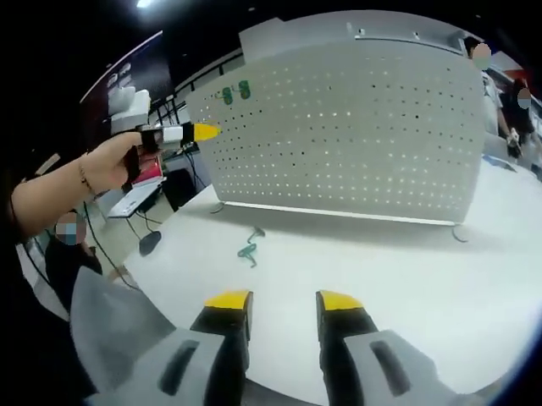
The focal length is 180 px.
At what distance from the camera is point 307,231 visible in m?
0.386

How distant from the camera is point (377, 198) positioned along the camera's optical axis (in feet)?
1.122

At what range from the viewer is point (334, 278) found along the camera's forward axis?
0.896 ft

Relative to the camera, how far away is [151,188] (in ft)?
2.037

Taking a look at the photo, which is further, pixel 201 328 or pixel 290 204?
pixel 290 204

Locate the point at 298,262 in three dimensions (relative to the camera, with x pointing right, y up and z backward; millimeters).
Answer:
(30, -101, -319)

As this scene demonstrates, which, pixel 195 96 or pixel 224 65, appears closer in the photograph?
pixel 195 96

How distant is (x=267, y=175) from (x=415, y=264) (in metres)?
0.380

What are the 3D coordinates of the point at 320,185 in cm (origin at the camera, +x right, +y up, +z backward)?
(8.5, 4.9, -38.7)

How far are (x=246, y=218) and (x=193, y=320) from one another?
0.977 ft

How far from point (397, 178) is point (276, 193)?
0.946 ft

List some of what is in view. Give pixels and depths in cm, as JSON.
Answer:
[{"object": "white table", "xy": [406, 279], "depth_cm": 22.7}, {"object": "green hook", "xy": [247, 250], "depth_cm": 36.0}]

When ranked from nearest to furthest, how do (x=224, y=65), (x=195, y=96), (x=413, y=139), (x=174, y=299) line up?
(x=413, y=139) < (x=174, y=299) < (x=195, y=96) < (x=224, y=65)

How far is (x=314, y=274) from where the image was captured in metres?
0.290

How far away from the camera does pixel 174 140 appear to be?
224 mm

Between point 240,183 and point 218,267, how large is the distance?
243mm

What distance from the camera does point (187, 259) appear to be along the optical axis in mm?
379

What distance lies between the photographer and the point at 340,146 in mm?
317
